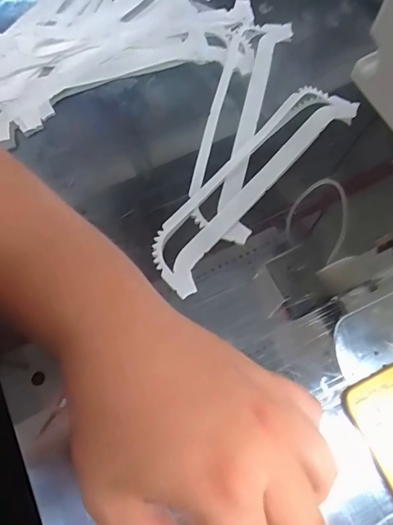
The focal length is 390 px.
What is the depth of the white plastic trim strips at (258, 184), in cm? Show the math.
Endpoints: (334, 96), (165, 281)
Actual size ≈ 17.8 cm
Apparent size = √((334 − 165)² + (281 − 96)²) = 251 px
Depth = focal length × actual size ÷ apparent size = 390 × 17.8 ÷ 251 = 27.7 cm
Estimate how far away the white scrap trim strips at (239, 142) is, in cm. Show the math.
Endpoints: (274, 25), (229, 241)
Actual size ≈ 16.7 cm
Apparent size = √((274 − 229)² + (241 − 25)²) = 221 px
Depth = focal length × actual size ÷ apparent size = 390 × 16.7 ÷ 221 = 29.5 cm
